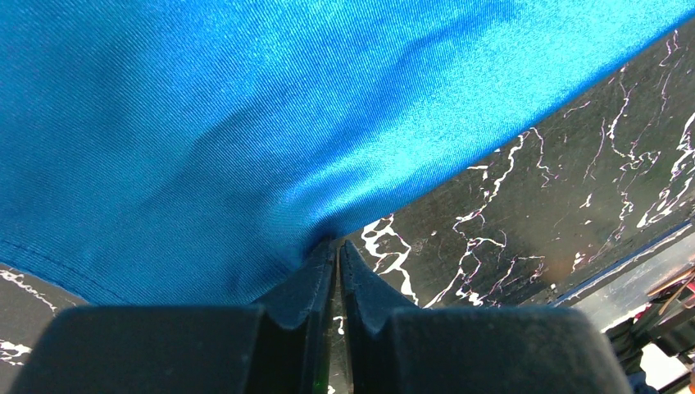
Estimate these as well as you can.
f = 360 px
- does the thin stitched hem at pixel x=22, y=267 fall within 4.8cm of gripper tips
- no
- does the cloth at pixel x=223, y=127 fall within 10cm of gripper tips
- yes
